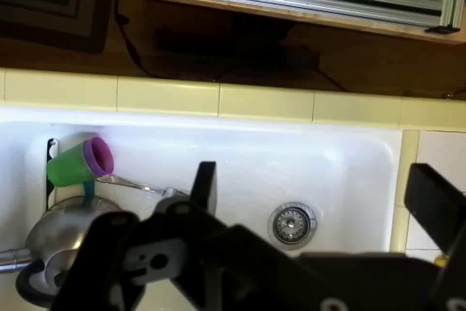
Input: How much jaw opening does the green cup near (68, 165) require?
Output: about 7.0 centimetres
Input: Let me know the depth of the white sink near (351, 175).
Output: about 76.6 centimetres
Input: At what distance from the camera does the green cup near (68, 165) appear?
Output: about 65.7 centimetres
